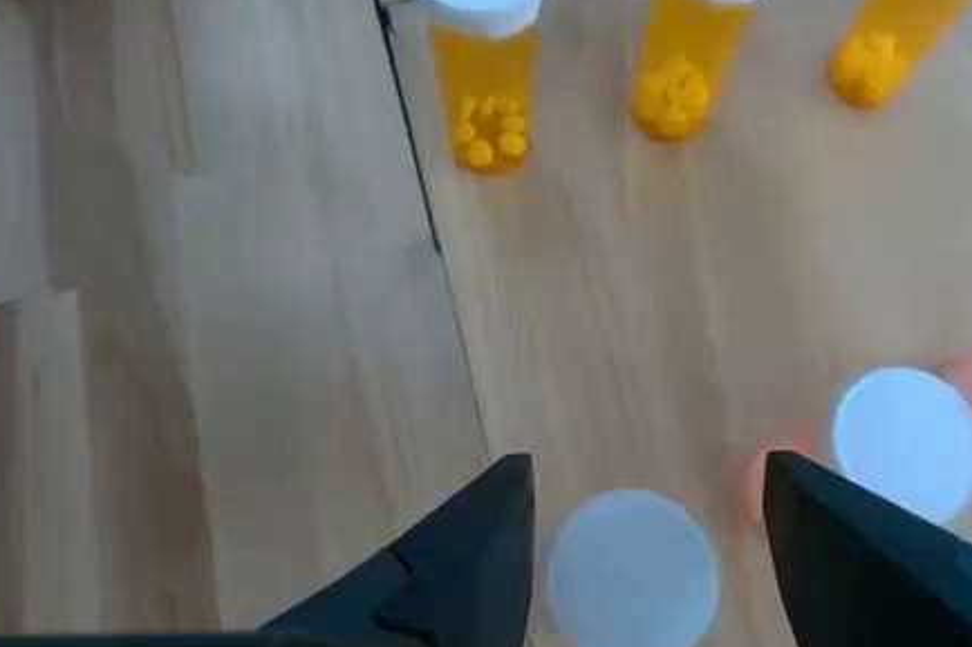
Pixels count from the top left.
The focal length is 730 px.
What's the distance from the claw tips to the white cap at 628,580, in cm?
1.5 centimetres

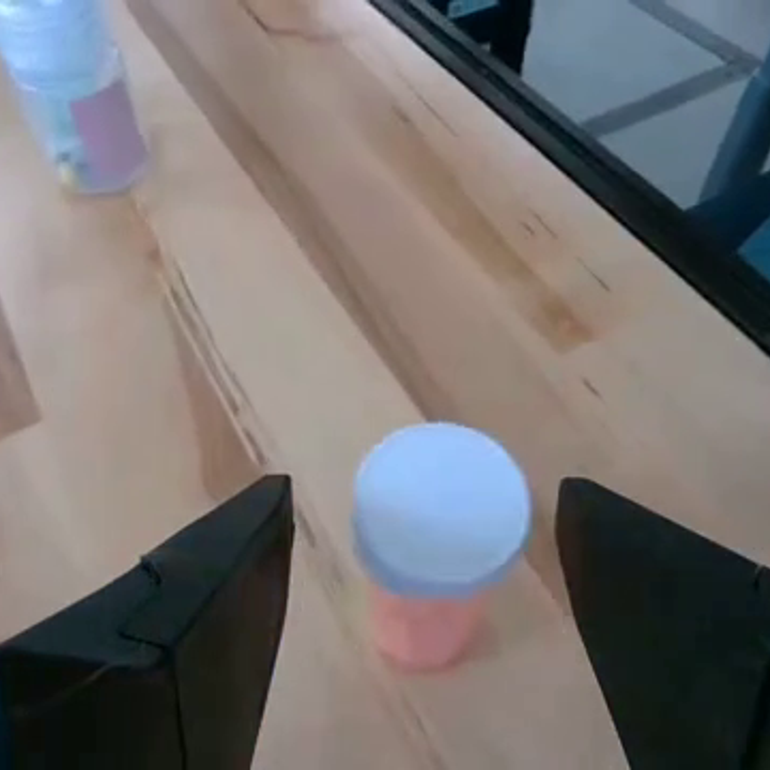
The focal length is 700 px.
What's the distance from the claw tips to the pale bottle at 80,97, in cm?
17.1 centimetres

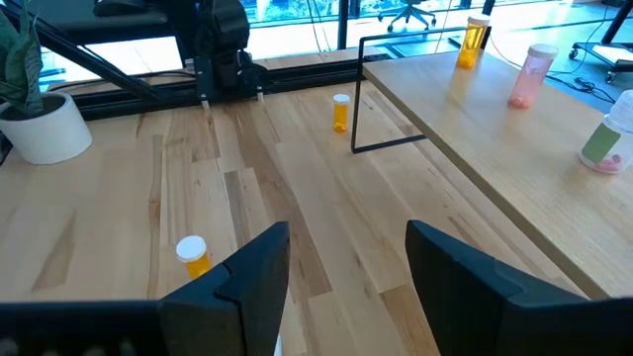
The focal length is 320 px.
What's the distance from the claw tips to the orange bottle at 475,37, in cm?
38.3 centimetres

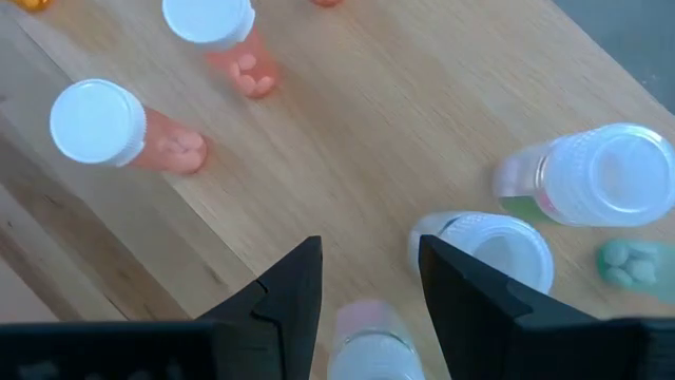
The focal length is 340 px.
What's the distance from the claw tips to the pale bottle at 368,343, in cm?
3.0 centimetres

